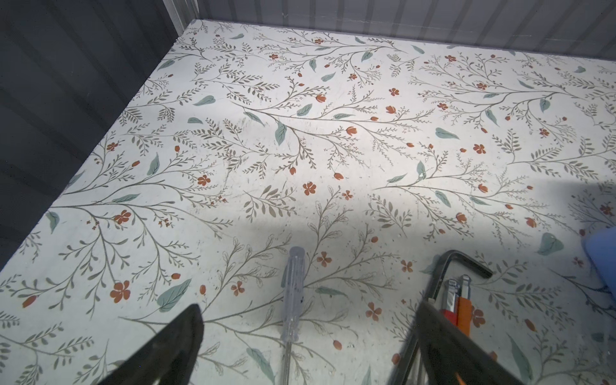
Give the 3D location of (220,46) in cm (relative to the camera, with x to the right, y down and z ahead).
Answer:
(-16.0, -24.9, 39.3)

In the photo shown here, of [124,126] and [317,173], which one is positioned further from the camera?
[124,126]

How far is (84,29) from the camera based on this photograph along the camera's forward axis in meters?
0.296

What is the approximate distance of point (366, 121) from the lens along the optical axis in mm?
311

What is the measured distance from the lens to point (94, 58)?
313mm

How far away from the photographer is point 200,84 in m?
0.344

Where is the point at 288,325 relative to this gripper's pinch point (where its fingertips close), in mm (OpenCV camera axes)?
(-16, 54, 89)

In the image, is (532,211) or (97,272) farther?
(532,211)

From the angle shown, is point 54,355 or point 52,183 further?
point 52,183

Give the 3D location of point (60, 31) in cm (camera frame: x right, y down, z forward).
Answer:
(-31.1, -18.8, 27.1)

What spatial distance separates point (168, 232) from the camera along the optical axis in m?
0.232

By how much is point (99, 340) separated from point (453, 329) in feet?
0.875

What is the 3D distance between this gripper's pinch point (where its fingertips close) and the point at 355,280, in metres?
0.131

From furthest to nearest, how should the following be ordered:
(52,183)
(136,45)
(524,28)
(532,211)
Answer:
(524,28) → (136,45) → (52,183) → (532,211)

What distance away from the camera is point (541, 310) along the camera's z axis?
20.1 centimetres

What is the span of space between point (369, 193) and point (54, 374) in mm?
321

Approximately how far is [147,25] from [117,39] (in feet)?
0.250

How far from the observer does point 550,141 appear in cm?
29.8

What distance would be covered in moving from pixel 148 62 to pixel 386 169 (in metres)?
0.457

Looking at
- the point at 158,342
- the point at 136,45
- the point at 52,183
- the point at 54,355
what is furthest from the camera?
the point at 136,45

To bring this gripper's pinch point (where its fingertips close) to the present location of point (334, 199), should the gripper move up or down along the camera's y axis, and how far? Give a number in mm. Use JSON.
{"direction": "up", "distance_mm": 44}

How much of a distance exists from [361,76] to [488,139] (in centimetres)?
20.5

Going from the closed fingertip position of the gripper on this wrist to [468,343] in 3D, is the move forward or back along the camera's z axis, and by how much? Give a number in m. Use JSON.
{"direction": "back", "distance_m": 0.024}

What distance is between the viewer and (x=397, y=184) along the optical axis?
0.263m

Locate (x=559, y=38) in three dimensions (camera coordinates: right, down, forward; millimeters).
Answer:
(476, -275, 411)

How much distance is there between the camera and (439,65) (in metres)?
0.375

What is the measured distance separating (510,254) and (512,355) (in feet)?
0.289
